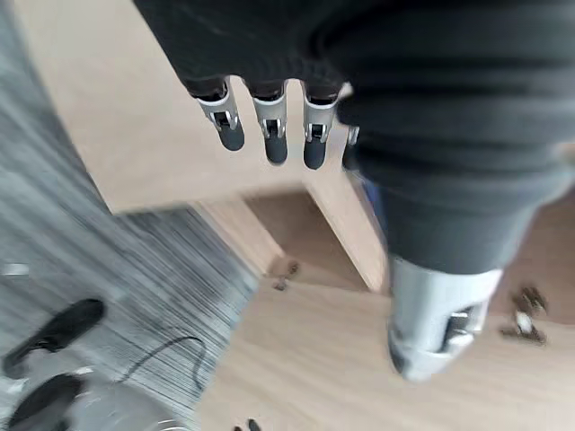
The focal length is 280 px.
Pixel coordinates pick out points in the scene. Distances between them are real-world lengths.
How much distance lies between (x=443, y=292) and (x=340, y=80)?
2.39 inches

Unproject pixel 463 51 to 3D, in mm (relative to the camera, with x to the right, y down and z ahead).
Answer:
(27, -29, 45)

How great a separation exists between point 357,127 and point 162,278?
2.446 ft

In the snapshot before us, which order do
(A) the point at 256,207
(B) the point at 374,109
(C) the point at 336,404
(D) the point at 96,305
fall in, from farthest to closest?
(A) the point at 256,207 > (D) the point at 96,305 > (C) the point at 336,404 > (B) the point at 374,109

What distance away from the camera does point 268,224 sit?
0.852 m

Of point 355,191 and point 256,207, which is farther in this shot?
point 256,207

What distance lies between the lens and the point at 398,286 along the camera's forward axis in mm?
86

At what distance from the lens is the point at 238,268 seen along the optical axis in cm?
86.3

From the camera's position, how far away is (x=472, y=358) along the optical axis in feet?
1.452

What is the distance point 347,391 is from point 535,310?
336 mm

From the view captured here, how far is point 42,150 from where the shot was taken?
1.815 feet

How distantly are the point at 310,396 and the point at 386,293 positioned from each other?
25.9cm

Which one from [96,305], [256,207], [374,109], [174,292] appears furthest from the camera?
[256,207]

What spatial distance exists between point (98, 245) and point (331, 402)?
584mm

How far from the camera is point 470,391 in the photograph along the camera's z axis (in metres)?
0.420

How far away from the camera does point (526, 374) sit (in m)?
0.395

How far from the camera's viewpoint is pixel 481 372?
1.400ft

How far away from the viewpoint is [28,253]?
0.537 meters

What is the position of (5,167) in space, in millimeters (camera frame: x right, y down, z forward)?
(-534, -118, 516)

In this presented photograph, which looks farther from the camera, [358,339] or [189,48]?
[358,339]

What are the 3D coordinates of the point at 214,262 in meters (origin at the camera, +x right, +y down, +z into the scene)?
(-0.230, 0.091, 0.809)

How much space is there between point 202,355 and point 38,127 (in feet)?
2.111

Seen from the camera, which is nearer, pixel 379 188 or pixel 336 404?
pixel 379 188
